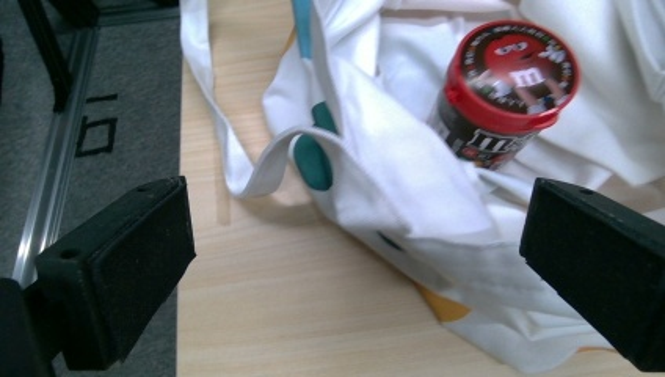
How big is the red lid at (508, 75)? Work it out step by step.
Real size ~ 6.1 cm
Edges: (456, 52), (566, 102)
Apparent size = sqrt((566 - 456)**2 + (102 - 52)**2) = 121 px
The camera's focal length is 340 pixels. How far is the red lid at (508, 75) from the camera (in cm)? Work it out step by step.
Distance from the camera = focal length * real size / apparent size = 340 * 6.1 / 121 = 17.1 cm
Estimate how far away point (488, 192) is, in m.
0.201
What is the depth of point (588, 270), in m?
0.074
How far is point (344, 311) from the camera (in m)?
0.214
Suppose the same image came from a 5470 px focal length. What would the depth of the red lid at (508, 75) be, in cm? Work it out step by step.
Distance from the camera = focal length * real size / apparent size = 5470 * 6.1 / 121 = 275.8 cm
